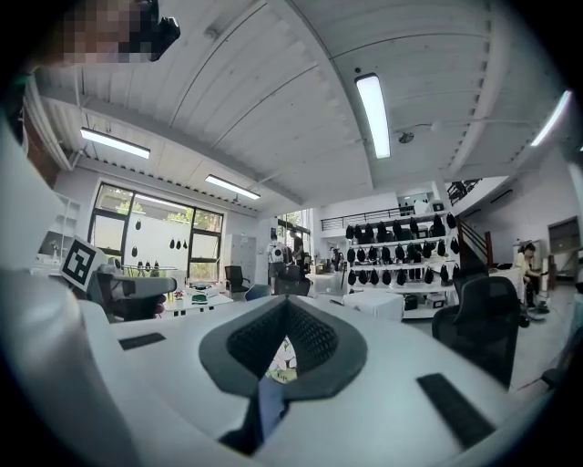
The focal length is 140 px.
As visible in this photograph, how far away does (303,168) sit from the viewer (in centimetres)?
249.4

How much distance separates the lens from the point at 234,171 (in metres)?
2.235

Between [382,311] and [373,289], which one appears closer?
[382,311]

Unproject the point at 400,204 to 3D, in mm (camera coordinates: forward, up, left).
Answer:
(7376, 1645, -7065)

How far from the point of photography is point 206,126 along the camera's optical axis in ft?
4.739

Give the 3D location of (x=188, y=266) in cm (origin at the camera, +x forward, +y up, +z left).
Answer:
(327.6, -101.9, 285.6)

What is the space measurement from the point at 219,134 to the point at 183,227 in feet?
9.534

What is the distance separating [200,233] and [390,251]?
474.0 centimetres

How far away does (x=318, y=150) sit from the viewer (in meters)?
2.001

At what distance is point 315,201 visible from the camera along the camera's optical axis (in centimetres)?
371.4

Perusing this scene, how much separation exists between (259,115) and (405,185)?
10.400 ft

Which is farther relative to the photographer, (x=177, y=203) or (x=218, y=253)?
(x=218, y=253)

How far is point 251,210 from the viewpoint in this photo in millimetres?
4691

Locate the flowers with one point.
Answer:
(280, 358)

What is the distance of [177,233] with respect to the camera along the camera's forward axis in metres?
3.154

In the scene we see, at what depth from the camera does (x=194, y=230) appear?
3.546 m

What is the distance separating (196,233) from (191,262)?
85.6cm

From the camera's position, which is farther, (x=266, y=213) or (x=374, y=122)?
(x=266, y=213)
